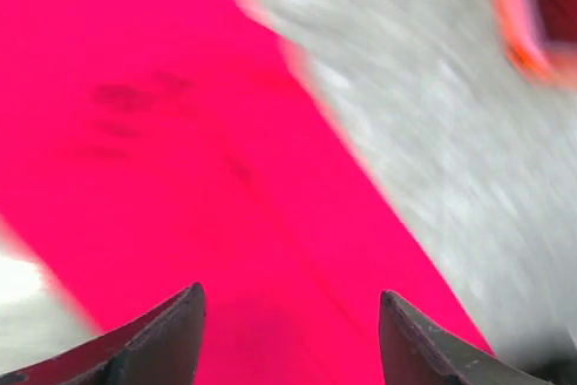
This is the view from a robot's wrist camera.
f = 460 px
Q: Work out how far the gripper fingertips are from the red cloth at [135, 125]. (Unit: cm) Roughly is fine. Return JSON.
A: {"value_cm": 24}
